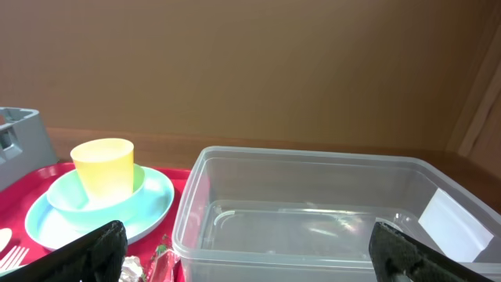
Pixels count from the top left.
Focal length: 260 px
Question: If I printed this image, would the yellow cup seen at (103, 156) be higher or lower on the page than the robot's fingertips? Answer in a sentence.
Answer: The yellow cup seen at (103, 156) is higher in the image.

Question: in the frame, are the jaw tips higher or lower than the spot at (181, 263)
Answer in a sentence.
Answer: The jaw tips are higher in the frame.

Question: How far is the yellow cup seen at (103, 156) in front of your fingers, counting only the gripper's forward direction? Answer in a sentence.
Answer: Depth-wise, along the approach, the yellow cup seen at (103, 156) lies in front of the fingers by 21.7 cm.

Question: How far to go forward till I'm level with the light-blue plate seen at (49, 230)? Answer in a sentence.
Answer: The fingertips would draw level with the light-blue plate seen at (49, 230) after a forward move of 16.5 cm.

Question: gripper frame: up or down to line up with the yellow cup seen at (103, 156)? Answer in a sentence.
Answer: In the gripper's frame, the vertical direction toward the yellow cup seen at (103, 156) is down.

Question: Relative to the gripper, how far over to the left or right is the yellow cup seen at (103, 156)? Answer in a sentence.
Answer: For the fingers to line up with the yellow cup seen at (103, 156), the hand should shift 18.9 cm to the left.

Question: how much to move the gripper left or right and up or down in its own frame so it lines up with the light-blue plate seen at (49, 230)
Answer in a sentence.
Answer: To center the light-blue plate seen at (49, 230) on the tool axis, the gripper moves 24.9 cm to the left and 16.2 cm down.

